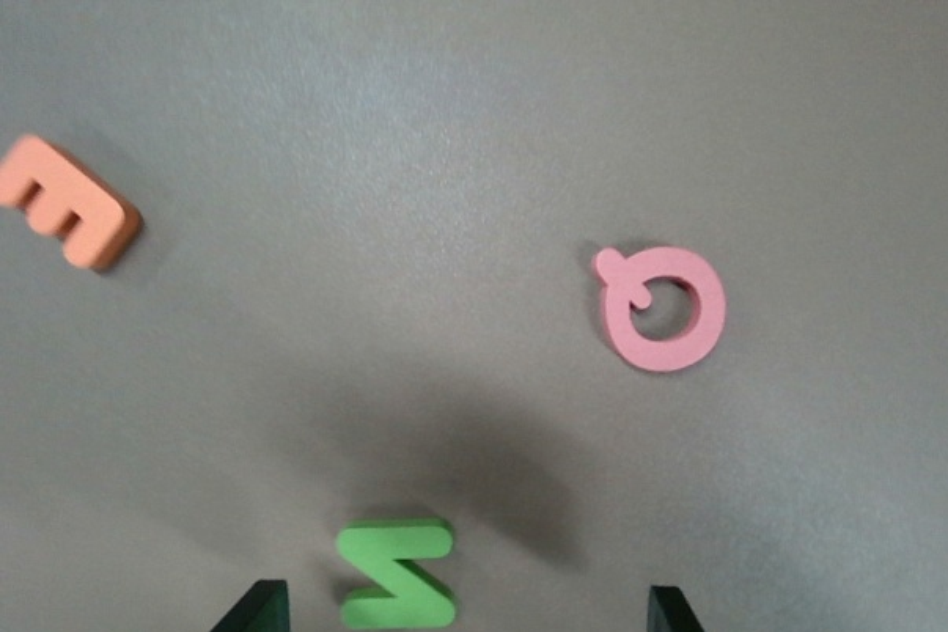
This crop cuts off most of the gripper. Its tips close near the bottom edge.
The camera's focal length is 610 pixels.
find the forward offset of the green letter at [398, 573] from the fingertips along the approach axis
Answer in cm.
0.6 centimeters.
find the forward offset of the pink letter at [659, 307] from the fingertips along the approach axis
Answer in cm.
1.2 centimeters.
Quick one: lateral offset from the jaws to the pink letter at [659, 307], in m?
0.052 meters right.
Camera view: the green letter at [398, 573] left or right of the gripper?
Left.
